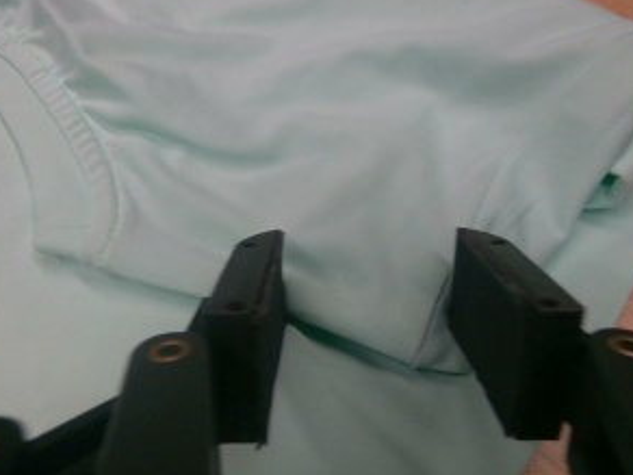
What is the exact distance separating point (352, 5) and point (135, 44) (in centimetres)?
6.8

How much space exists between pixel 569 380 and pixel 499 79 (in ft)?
0.26

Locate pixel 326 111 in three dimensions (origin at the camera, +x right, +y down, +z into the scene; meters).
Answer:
(0.003, -0.033, 0.124)

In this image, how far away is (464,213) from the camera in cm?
10.4

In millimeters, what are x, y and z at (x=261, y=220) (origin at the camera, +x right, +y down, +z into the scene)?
(-12, -4, 107)

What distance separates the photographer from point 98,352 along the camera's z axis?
10.5 cm

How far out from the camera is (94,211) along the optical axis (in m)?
0.11

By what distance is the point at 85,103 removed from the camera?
13.1 cm

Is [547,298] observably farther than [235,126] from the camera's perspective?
No

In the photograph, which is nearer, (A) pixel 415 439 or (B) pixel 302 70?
(A) pixel 415 439

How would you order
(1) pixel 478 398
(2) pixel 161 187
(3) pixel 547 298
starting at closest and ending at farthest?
(3) pixel 547 298 → (1) pixel 478 398 → (2) pixel 161 187

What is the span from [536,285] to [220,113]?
89mm

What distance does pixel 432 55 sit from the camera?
125mm

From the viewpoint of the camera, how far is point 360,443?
8.7 centimetres

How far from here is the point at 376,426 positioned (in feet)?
0.29

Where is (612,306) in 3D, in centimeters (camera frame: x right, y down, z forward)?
(6.2, 1.5, 9.7)

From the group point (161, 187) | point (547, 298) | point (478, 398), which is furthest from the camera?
point (161, 187)

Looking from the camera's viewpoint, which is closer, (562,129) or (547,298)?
(547,298)

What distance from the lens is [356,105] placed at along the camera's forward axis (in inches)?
4.91

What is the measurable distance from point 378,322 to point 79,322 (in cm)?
7.0

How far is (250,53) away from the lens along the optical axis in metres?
0.14

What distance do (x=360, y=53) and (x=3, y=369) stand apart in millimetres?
120

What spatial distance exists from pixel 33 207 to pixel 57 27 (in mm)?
68
